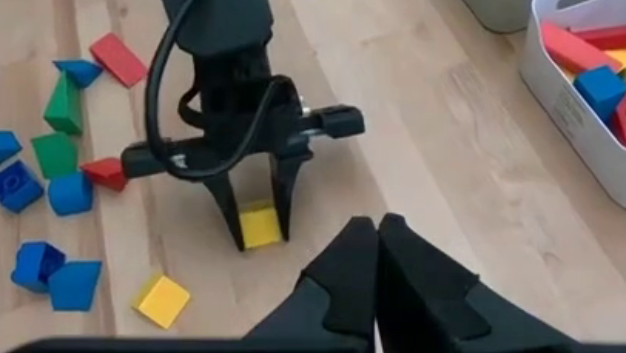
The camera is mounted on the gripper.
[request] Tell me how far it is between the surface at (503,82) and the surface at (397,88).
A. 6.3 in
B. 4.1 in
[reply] B
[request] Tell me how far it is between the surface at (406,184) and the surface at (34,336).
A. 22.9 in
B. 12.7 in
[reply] B
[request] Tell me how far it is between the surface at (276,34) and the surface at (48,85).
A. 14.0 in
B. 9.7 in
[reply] B
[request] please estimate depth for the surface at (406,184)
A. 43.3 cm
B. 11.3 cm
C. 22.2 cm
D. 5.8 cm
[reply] A
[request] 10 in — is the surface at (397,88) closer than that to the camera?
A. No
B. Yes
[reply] A
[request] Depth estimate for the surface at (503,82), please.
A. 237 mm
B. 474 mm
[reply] B
